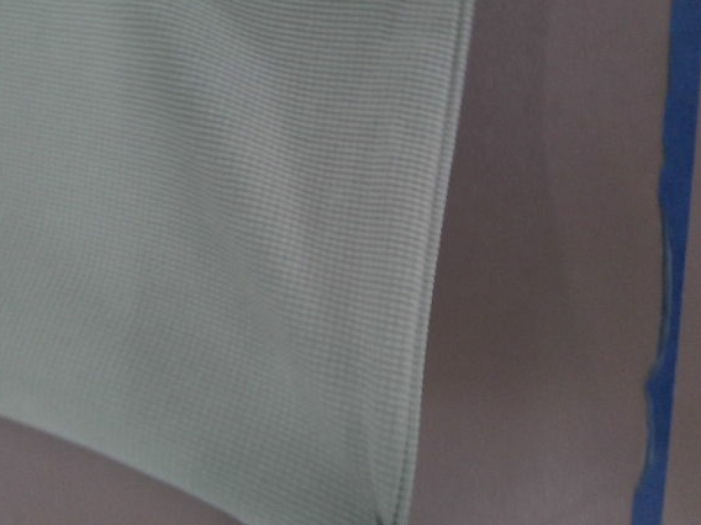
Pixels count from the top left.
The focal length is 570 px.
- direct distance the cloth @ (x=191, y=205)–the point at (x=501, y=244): 10.5 cm
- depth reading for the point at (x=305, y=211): 17.8 cm
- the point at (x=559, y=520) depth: 20.3 cm
